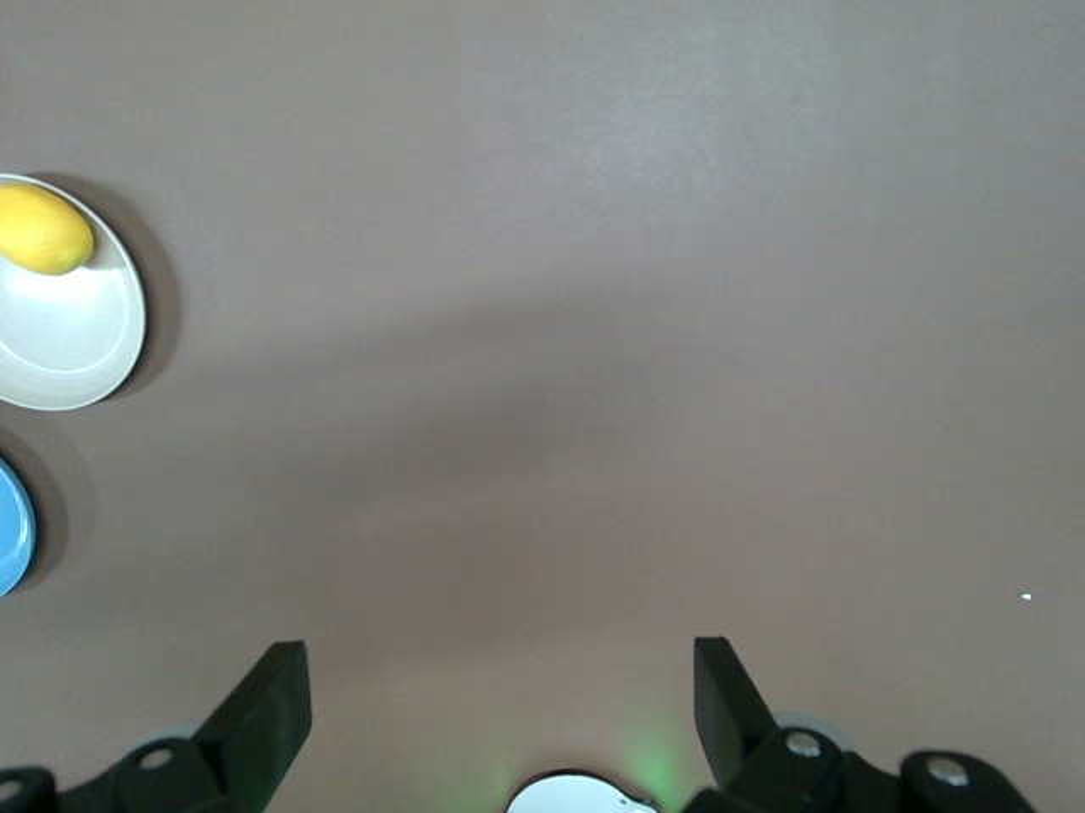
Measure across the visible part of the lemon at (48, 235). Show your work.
Physical size ≈ 6.5 cm
Edge pixels: (48, 190), (48, 275)
Apparent size = 275 − 190 = 85 px
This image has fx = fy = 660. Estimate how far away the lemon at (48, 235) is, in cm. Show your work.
Depth = focal length × physical size / apparent size = 660 × 6.5 / 85 = 50.5 cm
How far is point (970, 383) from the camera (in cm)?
55.2
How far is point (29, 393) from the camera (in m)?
0.577
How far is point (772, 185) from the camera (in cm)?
51.7
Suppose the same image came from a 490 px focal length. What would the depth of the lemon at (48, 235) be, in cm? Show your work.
Depth = focal length × physical size / apparent size = 490 × 6.5 / 85 = 37.5 cm
